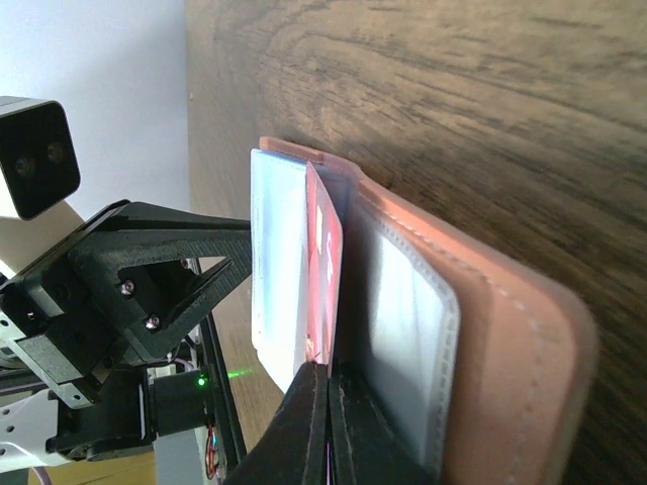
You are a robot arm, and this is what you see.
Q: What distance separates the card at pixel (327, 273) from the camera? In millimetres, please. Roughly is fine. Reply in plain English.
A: The distance from the camera to the card at pixel (327, 273) is 102 mm.
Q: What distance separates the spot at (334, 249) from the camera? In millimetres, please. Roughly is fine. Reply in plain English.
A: The distance from the camera to the spot at (334, 249) is 95 mm.
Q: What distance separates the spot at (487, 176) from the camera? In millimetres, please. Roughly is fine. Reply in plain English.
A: The distance from the camera to the spot at (487, 176) is 66 mm.
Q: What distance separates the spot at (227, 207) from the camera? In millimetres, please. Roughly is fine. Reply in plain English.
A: The distance from the camera to the spot at (227, 207) is 297 mm.
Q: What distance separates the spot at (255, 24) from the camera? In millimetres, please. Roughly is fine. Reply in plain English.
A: The distance from the camera to the spot at (255, 24) is 188 mm.
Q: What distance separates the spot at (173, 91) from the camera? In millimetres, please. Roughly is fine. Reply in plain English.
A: The distance from the camera to the spot at (173, 91) is 544 mm.
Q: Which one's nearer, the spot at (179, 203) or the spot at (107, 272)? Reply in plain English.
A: Looking at the spot at (179, 203) and the spot at (107, 272), what sits nearer the lens is the spot at (107, 272).
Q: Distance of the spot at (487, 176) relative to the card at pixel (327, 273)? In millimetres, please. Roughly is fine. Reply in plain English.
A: As the crow flies, the card at pixel (327, 273) to the spot at (487, 176) is 48 mm.
